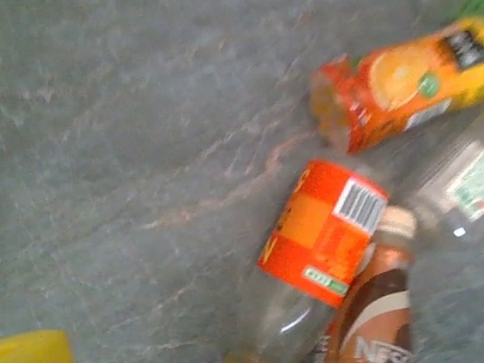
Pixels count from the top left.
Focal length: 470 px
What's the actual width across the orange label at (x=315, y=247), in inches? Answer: 2.1
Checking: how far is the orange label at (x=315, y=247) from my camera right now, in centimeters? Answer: 27.2
